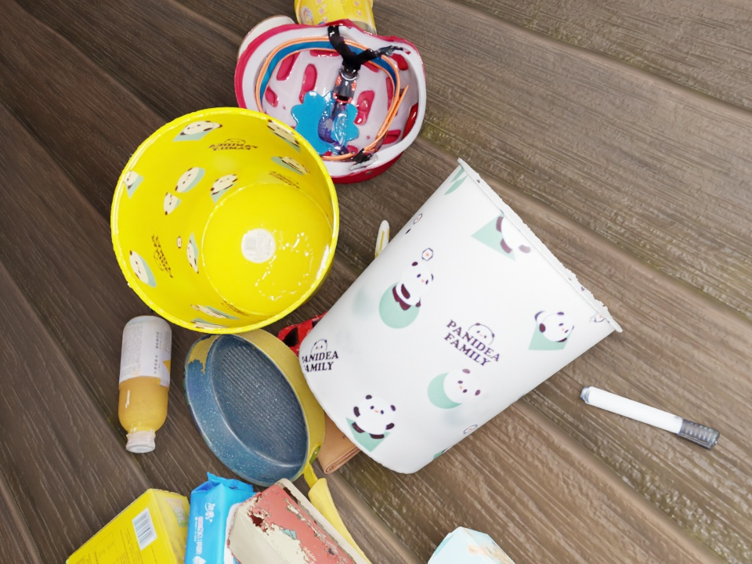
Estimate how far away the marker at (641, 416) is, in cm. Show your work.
Edges: (582, 390), (717, 441)
Real span across the line of sight ≈ 13.9 cm
Span in pixels = √((717 - 582)² + (441 - 390)²) = 144 px
Focal length ≈ 720 px
Distance from the camera = focal length × real span / span in pixels = 720 × 13.9 / 144 = 69.5 cm
